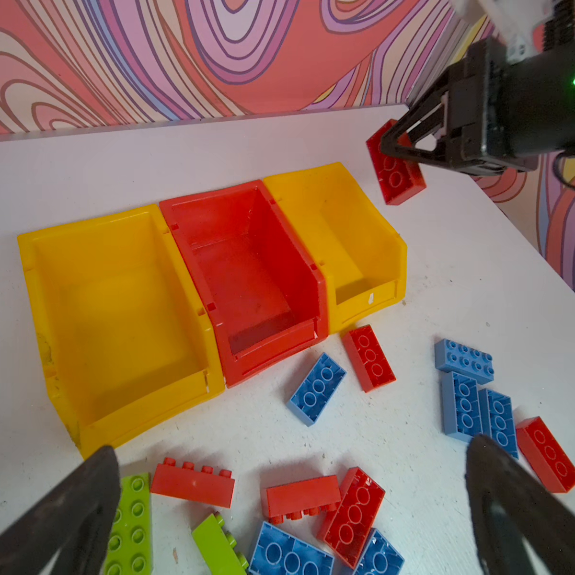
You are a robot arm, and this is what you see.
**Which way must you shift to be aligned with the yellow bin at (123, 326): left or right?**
left

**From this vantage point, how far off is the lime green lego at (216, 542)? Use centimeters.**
24.3 centimetres

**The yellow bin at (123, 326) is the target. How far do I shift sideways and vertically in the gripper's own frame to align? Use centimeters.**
left by 15.3 centimetres; down by 10.0 centimetres

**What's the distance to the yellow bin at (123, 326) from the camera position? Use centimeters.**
33.3 centimetres

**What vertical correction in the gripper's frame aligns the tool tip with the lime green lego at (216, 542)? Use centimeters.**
down by 18.5 centimetres

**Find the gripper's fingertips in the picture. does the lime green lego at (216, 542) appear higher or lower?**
lower

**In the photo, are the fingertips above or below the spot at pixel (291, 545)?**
above

